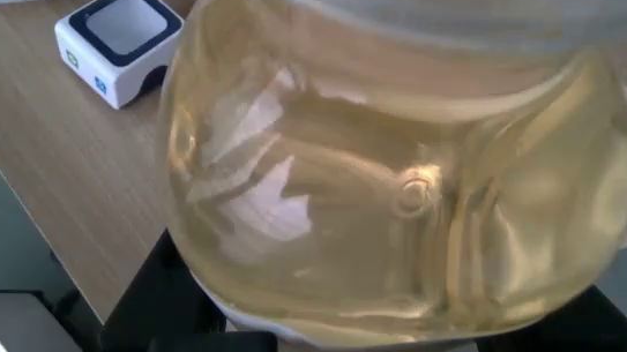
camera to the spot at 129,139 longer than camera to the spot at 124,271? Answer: Yes.
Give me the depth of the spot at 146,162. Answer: 15.7 inches.
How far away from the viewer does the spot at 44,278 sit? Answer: 36.2 inches.
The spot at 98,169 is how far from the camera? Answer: 15.0 inches.
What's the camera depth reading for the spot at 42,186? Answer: 14.0 inches.
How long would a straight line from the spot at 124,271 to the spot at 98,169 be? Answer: 4.4 inches.
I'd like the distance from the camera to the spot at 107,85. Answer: 15.0 inches.
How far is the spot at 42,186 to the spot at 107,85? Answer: 4.6 inches.
